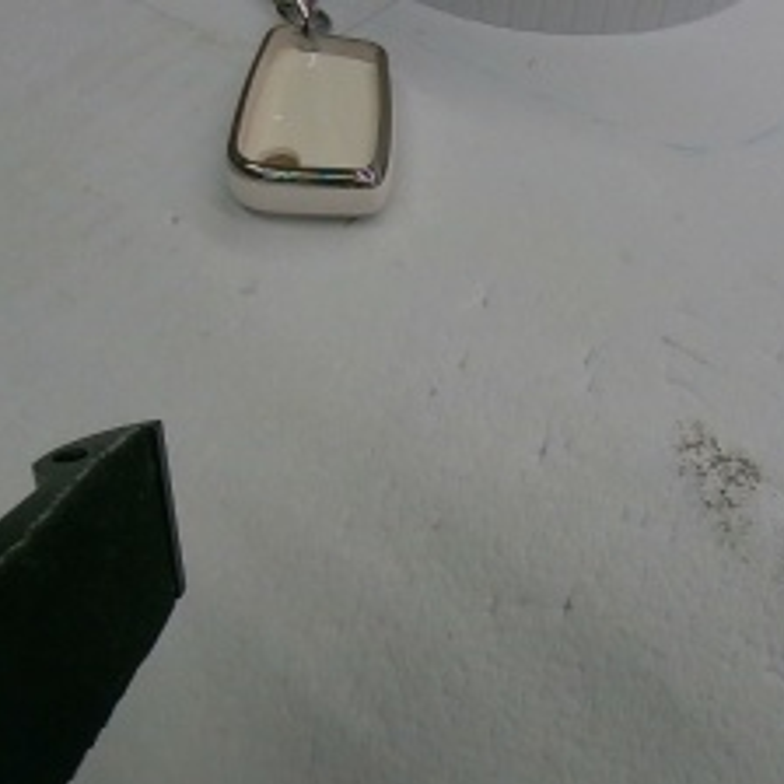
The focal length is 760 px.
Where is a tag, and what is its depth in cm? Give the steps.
Pixel: (313, 120)
Edge pixels: (236, 120), (390, 120)
Span in pixels = 390 - 236 = 154 px
Actual span ≈ 3.8 cm
Depth = focal length × actual span / span in pixels = 760 × 3.8 / 154 = 18.8 cm
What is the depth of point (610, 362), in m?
0.171
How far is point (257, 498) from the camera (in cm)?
15.0
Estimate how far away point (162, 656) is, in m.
0.132
